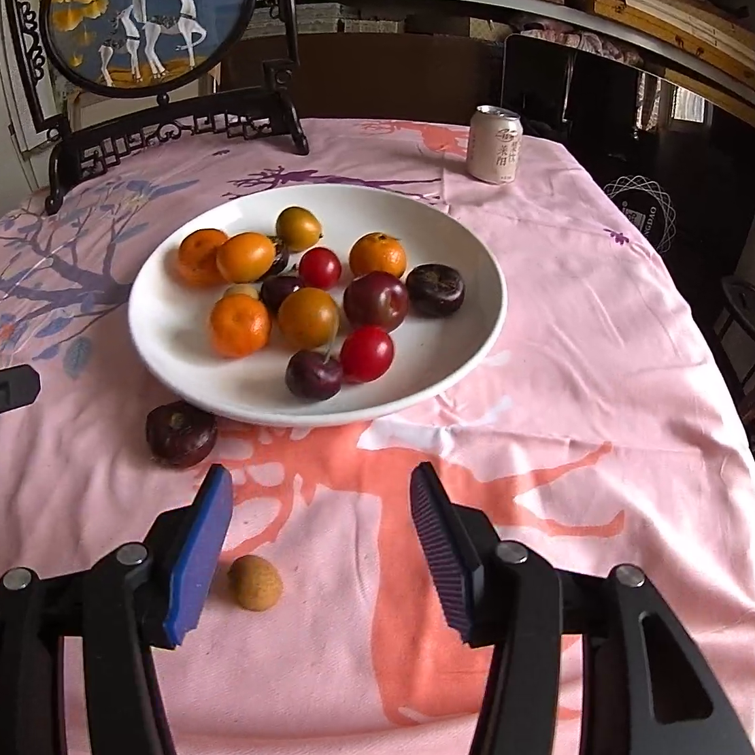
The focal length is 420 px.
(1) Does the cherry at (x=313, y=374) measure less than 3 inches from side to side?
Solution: Yes
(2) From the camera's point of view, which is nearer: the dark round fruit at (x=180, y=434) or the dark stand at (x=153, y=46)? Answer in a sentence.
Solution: Between the dark stand at (x=153, y=46) and the dark round fruit at (x=180, y=434), the nearer to the camera turns out to be the dark round fruit.
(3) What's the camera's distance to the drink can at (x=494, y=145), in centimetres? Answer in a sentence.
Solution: The drink can at (x=494, y=145) lies at roughly 40.9 centimetres from the camera.
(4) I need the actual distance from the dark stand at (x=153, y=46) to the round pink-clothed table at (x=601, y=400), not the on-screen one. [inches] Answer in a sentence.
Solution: The round pink-clothed table at (x=601, y=400) lies at a distance from the dark stand at (x=153, y=46) of about 25.5 inches.
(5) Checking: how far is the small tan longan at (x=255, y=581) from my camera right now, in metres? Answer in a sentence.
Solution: The depth of the small tan longan at (x=255, y=581) is 0.157 metres.
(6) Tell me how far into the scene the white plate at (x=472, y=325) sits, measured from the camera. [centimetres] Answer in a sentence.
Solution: The white plate at (x=472, y=325) has a depth from the camera of 24.8 centimetres.
